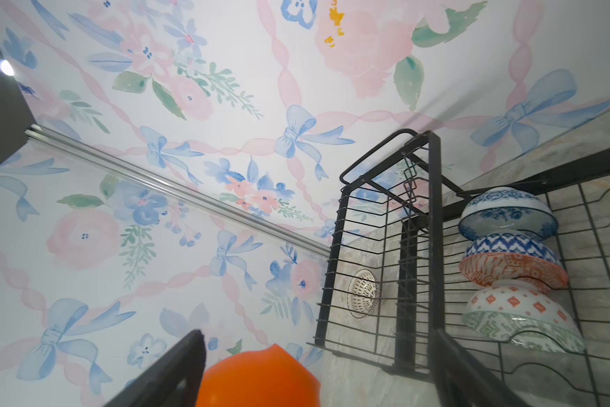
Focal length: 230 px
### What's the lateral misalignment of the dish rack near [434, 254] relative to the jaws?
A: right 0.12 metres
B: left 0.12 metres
A

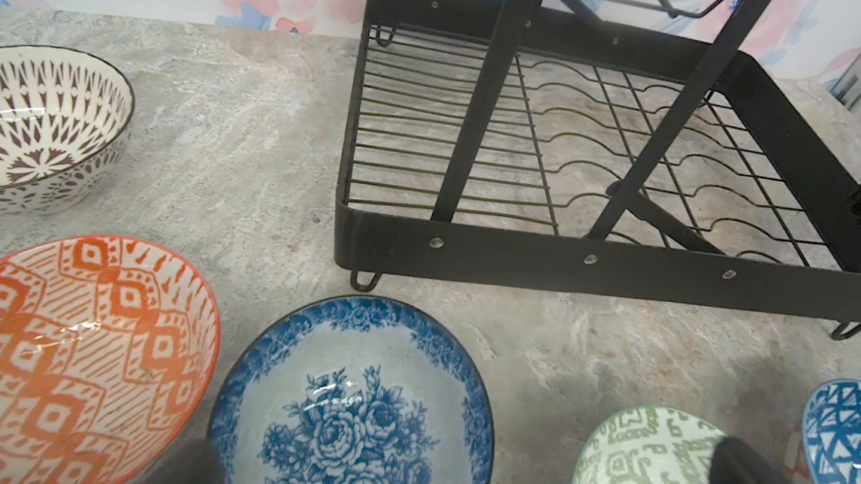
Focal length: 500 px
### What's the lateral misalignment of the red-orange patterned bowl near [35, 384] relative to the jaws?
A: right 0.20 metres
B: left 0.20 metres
B

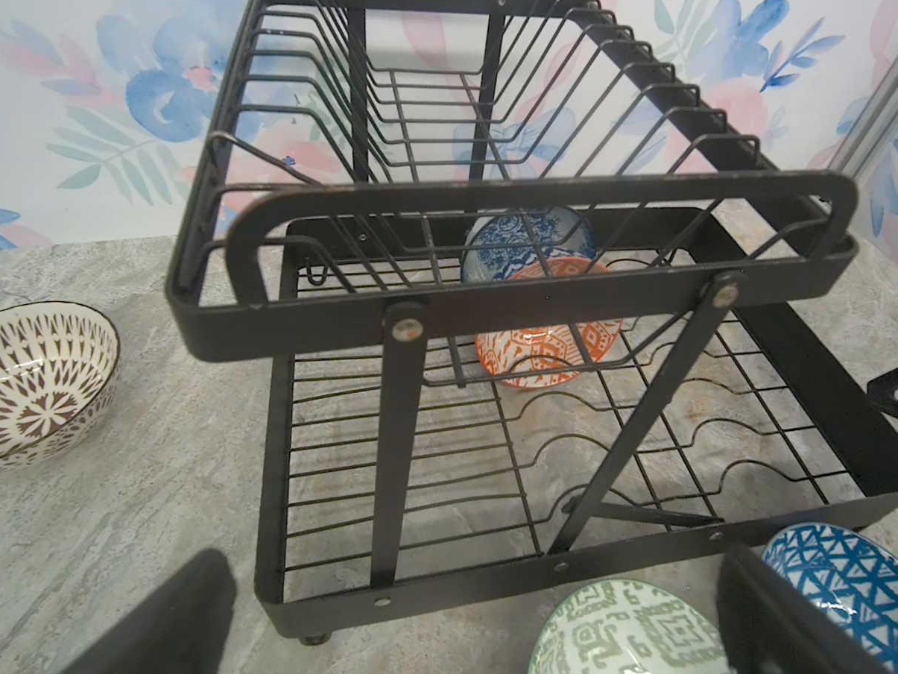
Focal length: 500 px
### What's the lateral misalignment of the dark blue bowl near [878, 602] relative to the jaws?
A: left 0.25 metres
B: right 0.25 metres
B

